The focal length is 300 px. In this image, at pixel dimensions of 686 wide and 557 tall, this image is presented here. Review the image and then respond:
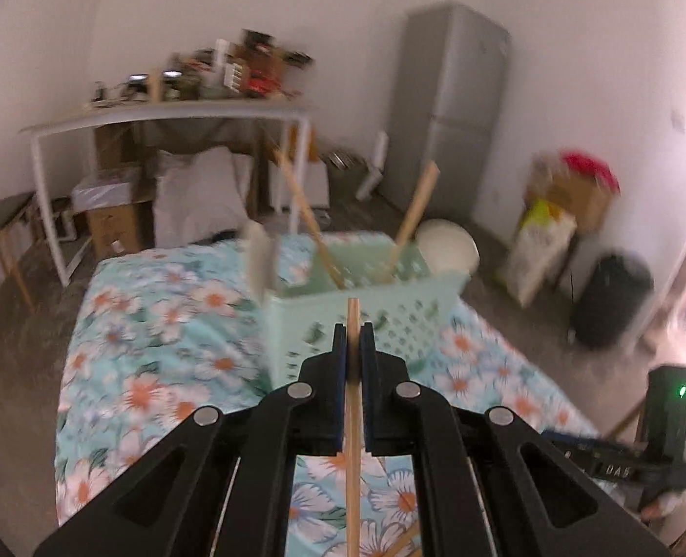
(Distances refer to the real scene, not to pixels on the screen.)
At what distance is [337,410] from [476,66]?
7.369ft

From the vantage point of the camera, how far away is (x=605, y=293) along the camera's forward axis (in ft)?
3.28

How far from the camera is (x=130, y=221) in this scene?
1.04 metres

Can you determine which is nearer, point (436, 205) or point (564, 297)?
point (564, 297)

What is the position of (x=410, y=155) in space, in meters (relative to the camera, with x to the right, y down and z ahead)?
(0.476, -0.863, 1.950)

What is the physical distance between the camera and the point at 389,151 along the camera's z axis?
217.6 cm

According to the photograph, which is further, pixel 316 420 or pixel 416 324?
pixel 416 324

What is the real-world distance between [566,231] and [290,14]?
2.23m

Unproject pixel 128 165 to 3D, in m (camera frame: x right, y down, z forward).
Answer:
(-1.075, -0.534, 1.128)

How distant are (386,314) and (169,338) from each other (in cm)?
23.7

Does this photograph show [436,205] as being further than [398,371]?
Yes

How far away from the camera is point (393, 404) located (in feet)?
0.27

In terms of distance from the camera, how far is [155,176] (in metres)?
1.19

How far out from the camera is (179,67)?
4.087 feet

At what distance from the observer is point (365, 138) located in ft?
7.19

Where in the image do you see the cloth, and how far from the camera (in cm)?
(166, 340), 28.8 cm

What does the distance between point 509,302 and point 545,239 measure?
14.90 inches

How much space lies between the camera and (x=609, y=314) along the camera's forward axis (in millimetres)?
1000

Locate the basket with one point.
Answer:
[366,305]
